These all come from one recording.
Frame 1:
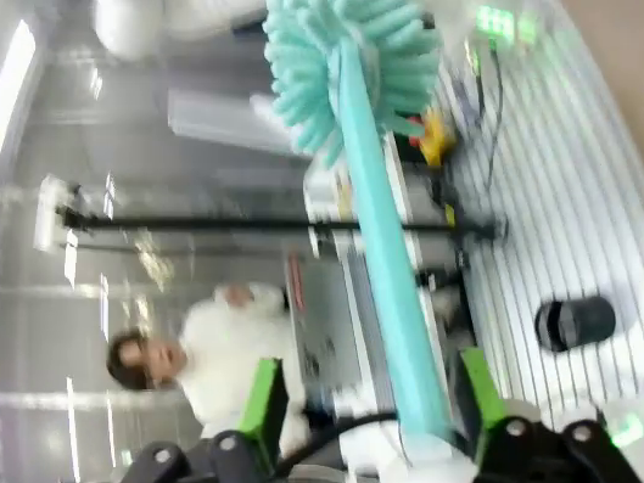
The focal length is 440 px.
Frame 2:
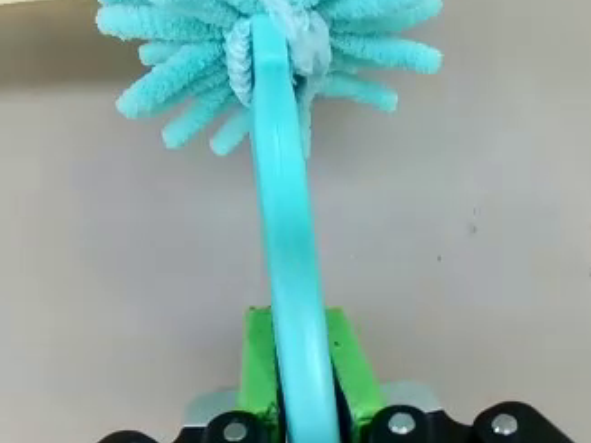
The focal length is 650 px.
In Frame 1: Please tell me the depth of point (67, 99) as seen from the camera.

2.62 m

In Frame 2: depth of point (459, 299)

0.37 m

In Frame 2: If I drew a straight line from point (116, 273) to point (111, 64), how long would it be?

0.13 m

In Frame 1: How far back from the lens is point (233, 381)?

1.41 m

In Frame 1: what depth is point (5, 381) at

1.91 m

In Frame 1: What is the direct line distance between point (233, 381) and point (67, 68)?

2.67 m

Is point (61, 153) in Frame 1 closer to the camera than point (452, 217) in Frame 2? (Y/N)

N

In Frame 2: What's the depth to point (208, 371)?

0.37 m

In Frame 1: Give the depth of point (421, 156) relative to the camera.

0.92 m

